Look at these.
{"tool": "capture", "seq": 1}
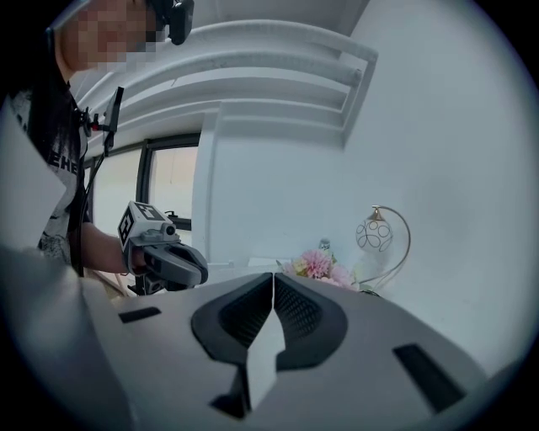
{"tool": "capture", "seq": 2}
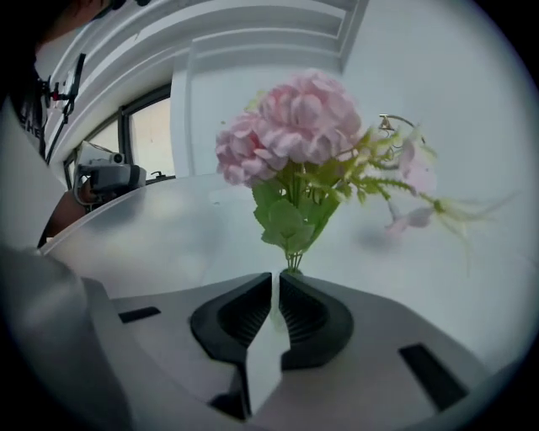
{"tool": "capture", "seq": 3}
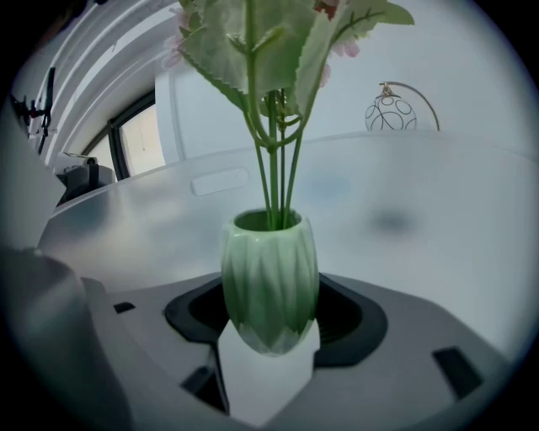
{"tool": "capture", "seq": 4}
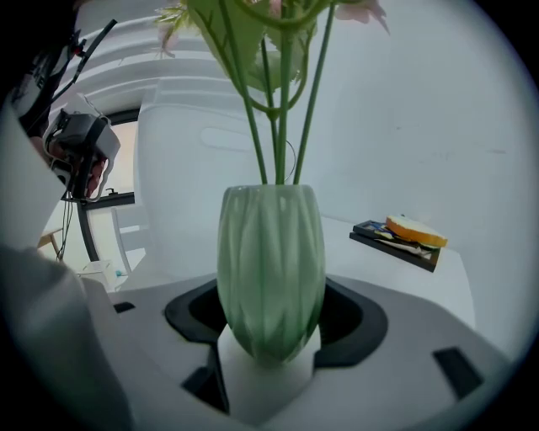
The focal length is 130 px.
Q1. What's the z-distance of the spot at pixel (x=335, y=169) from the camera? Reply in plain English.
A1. 46.6 centimeters or so.

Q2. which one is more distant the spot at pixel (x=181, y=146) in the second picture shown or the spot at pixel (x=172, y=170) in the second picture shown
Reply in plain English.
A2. The spot at pixel (x=172, y=170) in the second picture shown is farther.

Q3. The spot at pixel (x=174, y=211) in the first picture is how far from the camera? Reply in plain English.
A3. It's roughly 112.1 centimeters from the lens.

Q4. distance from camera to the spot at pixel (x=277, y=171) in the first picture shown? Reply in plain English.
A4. Depth: 84.0 centimeters.

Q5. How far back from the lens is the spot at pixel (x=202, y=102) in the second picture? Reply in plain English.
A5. 56.0 centimeters or so.

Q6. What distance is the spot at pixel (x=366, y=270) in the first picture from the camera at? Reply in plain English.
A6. Roughly 52.2 centimeters from the viewpoint.

